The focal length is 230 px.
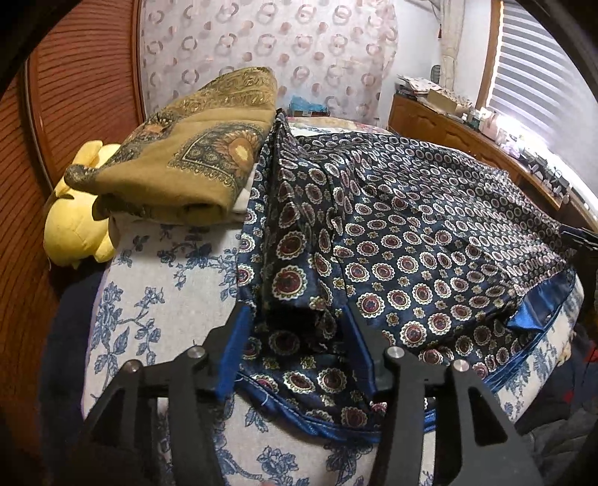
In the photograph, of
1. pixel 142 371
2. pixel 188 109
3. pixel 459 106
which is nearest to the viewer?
pixel 142 371

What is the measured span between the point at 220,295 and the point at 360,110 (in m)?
2.33

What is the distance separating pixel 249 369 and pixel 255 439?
36mm

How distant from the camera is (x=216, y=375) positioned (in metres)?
0.06

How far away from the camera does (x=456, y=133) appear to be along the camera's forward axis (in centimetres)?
123.2

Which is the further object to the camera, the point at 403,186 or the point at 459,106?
the point at 459,106

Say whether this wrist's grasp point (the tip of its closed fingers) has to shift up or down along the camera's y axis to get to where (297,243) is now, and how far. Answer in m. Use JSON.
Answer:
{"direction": "up", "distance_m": 0.037}

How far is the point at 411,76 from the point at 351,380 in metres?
2.64

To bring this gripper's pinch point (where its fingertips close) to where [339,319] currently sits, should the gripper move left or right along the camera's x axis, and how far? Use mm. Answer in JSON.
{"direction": "right", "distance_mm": 20}

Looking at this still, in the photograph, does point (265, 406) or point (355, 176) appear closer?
point (265, 406)

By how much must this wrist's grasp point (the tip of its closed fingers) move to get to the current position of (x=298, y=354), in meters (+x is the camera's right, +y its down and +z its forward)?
(0.001, 0.016, -0.030)

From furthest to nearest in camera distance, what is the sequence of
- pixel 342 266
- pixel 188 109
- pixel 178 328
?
pixel 188 109, pixel 342 266, pixel 178 328

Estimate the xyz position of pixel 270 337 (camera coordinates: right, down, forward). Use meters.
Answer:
(-0.013, 0.043, 0.104)

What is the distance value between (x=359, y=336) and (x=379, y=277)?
5.9 centimetres

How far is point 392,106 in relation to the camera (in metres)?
1.91

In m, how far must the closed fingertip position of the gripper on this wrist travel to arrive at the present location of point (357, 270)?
0.04

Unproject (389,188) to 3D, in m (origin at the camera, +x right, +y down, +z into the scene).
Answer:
(0.095, -0.060, 0.216)

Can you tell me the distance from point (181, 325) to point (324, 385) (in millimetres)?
82

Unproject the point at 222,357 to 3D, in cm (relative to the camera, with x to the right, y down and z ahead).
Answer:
(-2.7, 3.9, 7.2)

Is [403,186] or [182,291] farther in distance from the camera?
[403,186]

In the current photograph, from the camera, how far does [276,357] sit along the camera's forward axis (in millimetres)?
99

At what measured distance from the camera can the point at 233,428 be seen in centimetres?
7.7

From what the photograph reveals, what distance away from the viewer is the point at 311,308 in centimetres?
9.6

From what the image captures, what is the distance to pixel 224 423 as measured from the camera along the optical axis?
0.08 m

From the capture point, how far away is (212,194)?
0.442ft

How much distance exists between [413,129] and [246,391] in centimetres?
227.5

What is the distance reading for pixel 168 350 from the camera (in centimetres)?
9.8
